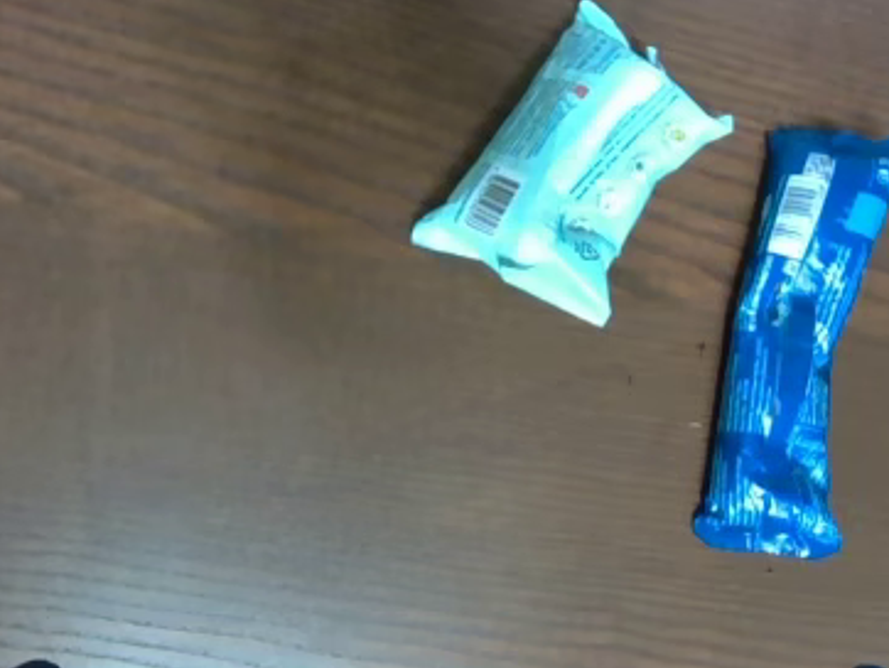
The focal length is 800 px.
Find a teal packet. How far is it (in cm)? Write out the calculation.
Pixel: (605, 126)
Opposite edges: (506, 280), (662, 69)
Span in pixels = sqrt((662 - 506)^2 + (280 - 69)^2) = 262 px
Physical span: about 10.5 cm
Depth = focal length * physical span / span in pixels = 800 * 10.5 / 262 = 32.1 cm
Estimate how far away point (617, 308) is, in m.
0.353
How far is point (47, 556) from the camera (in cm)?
30.4
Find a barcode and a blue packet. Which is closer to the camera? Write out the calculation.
Barcode: pixel (492, 202), depth: about 30.9 cm
Blue packet: pixel (836, 170), depth: about 34.2 cm
Depths: 30.9 < 34.2
Answer: barcode
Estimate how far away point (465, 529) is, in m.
0.338
